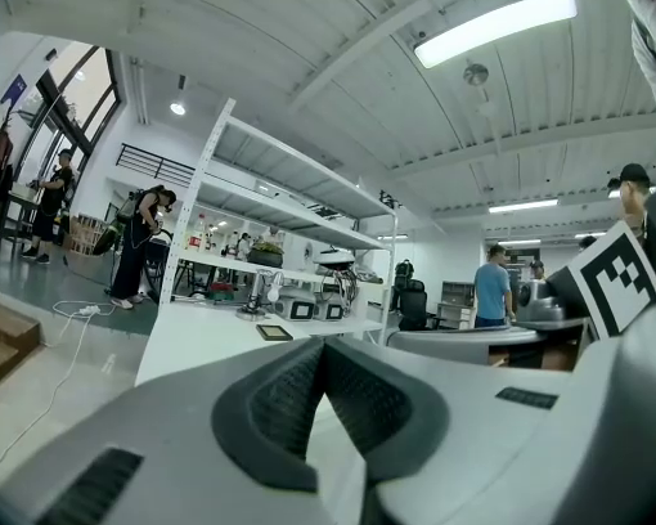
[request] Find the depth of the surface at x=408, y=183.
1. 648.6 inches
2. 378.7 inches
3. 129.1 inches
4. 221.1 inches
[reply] 3.
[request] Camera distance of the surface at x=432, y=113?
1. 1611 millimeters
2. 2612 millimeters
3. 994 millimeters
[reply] 1.
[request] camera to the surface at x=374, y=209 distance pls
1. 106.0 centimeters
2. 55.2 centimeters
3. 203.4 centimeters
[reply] 3.
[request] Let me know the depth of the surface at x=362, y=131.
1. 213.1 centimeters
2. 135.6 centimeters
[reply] 1.
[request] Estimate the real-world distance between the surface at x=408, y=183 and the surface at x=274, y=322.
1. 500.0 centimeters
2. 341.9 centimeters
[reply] 2.
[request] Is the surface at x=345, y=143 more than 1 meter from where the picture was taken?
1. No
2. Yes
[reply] 2.
